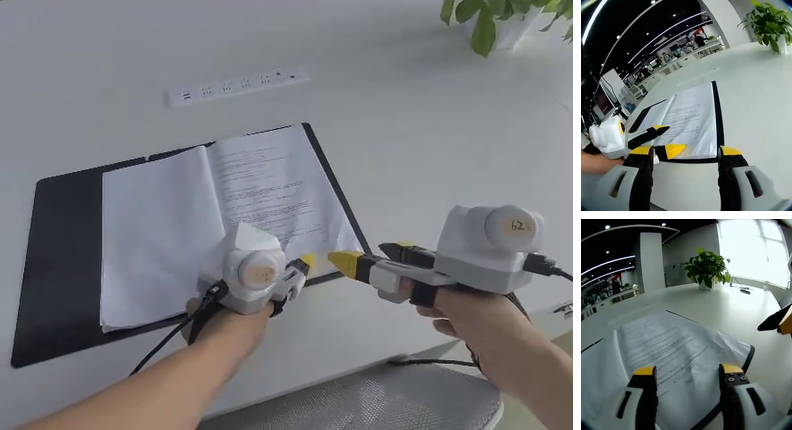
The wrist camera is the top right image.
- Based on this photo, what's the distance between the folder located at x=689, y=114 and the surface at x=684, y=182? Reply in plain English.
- A string stretched from the folder located at x=689, y=114 to the surface at x=684, y=182 would measure 18.7 cm.
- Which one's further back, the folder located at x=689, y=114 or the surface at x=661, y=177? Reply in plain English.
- Between the folder located at x=689, y=114 and the surface at x=661, y=177, the greater distance from the camera belongs to the folder located at x=689, y=114.
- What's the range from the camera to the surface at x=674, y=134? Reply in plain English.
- The distance between the lens and the surface at x=674, y=134 is 23.6 cm.
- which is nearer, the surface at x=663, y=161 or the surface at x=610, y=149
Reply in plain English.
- Looking at the surface at x=663, y=161 and the surface at x=610, y=149, the camera sits closer to the surface at x=610, y=149.
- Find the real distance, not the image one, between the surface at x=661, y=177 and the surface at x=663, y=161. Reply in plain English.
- The 3D distance between the surface at x=661, y=177 and the surface at x=663, y=161 comes to 4.2 cm.
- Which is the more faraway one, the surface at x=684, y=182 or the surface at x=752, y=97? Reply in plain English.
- Of the surface at x=684, y=182 and the surface at x=752, y=97, the one with the larger depth is the surface at x=752, y=97.
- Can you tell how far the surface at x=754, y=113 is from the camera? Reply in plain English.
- From the look of it, the surface at x=754, y=113 is 16.9 cm from the camera.
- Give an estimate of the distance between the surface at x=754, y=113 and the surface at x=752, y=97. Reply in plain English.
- As the crow flies, the surface at x=754, y=113 to the surface at x=752, y=97 is 5.9 cm.
